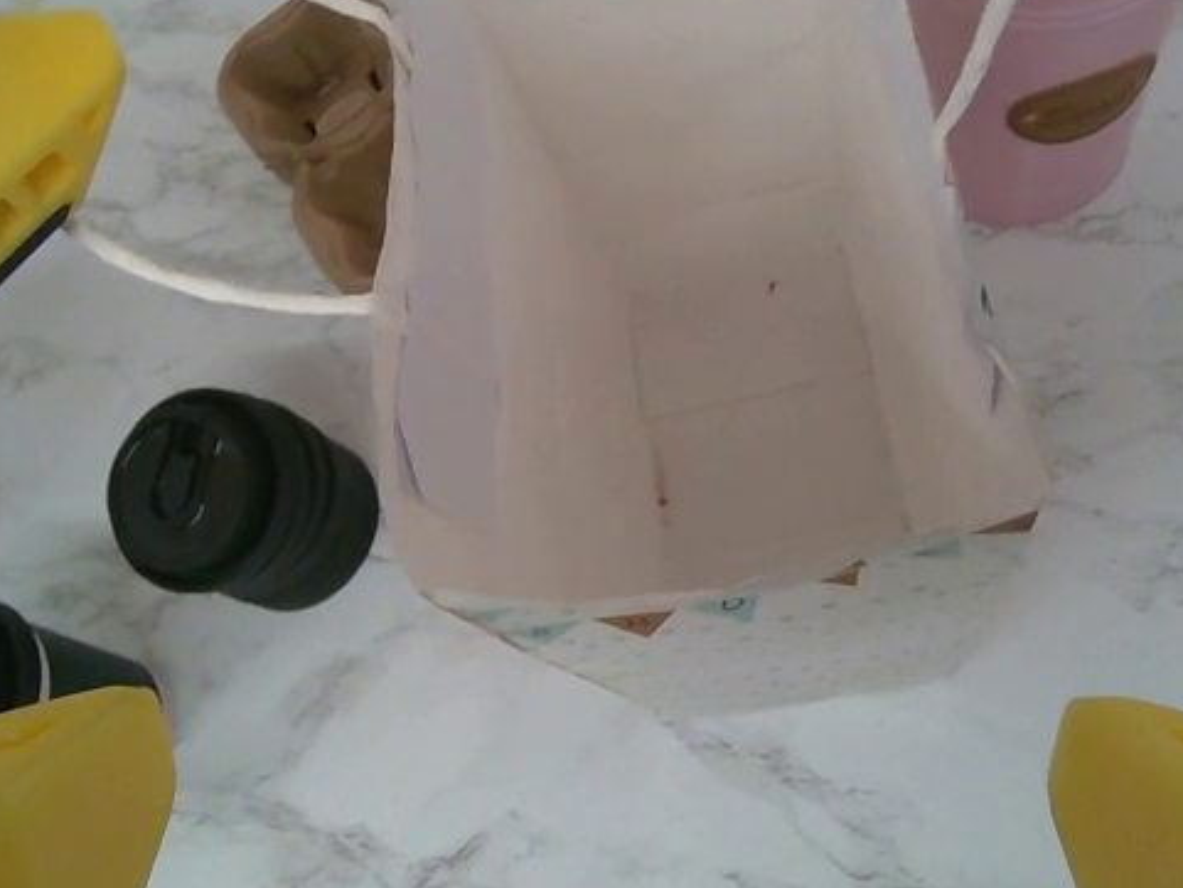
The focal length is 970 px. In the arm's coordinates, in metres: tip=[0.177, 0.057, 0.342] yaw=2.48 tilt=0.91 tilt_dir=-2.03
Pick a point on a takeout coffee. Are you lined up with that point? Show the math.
Takeout coffee: pixel (244, 498)
Spot straight below the gripper: (826, 815)
Error right in the picture: about -0.218 m
Error up in the picture: about 0.118 m
Picture right, in the arm's axes = (cos(yaw), sin(yaw)) = (cos(2.48), sin(2.48)) = (-0.789, 0.614)
Picture up, in the arm's axes = (-sin(yaw), cos(yaw)) = (-0.614, -0.789)
Move = error right * picture right + error up * picture up = -0.218 * (-0.789, 0.614) + 0.118 * (-0.614, -0.789) = (0.100, -0.227) m
Target = tip + move = (0.177, 0.057) + (0.100, -0.227) = (0.277, -0.170) m
Distance to move = sqrt(0.100^2 + (-0.227)^2) = 0.248 m
Lined up (within 0.02 m)? 0.248 >= 0.02, so no
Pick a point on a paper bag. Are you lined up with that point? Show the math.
Paper bag: pixel (680, 261)
Spot straight below the gripper: (826, 815)
Error right in the picture: about -0.042 m
Error up in the picture: about 0.236 m
Picture right, in the arm's axes = (cos(yaw), sin(yaw)) = (cos(2.48), sin(2.48)) = (-0.789, 0.614)
Picture up, in the arm's axes = (-sin(yaw), cos(yaw)) = (-0.614, -0.789)
Move = error right * picture right + error up * picture up = -0.042 * (-0.789, 0.614) + 0.236 * (-0.614, -0.789) = (-0.112, -0.212) m
Target = tip + move = (0.177, 0.057) + (-0.112, -0.212) = (0.065, -0.155) m
Distance to move = sqrt((-0.112)^2 + (-0.212)^2) = 0.240 m
Lined up (within 0.02 m)? 0.240 >= 0.02, so no
